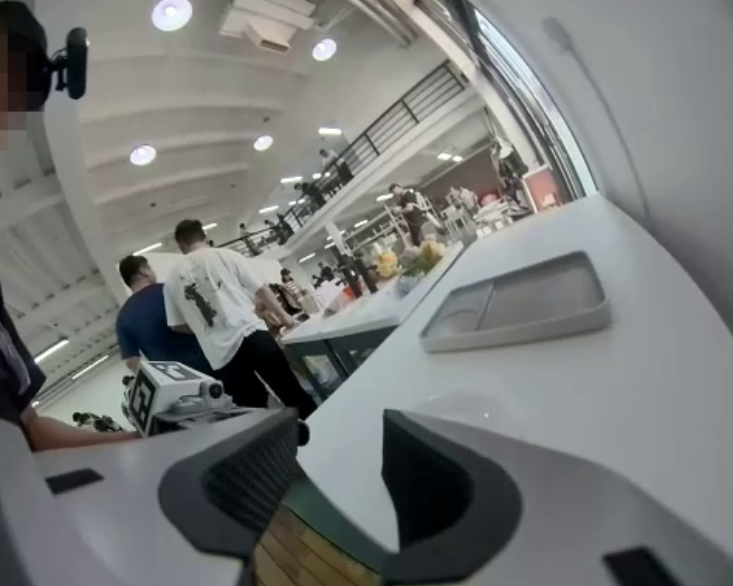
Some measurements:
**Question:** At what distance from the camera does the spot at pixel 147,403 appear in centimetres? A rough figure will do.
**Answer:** Its depth is about 15 cm.

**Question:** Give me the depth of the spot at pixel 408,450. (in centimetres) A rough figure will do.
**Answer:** It's roughly 7 cm from the lens.

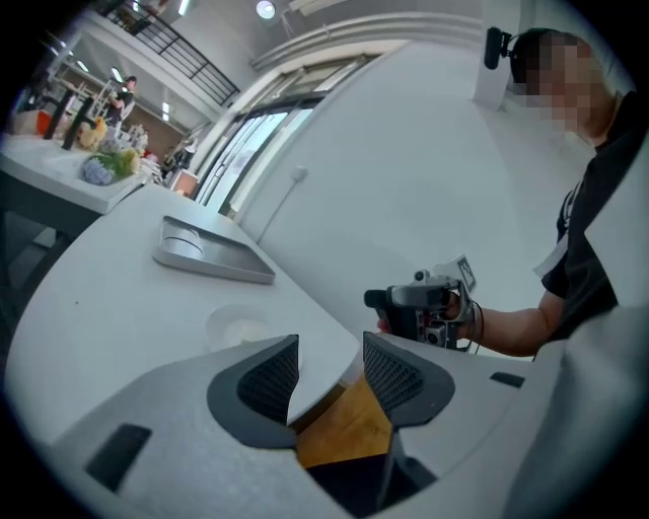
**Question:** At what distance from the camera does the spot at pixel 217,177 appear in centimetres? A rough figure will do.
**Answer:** Its depth is about 220 cm.

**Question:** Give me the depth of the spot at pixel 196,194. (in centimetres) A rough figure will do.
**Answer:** It's roughly 251 cm from the lens.

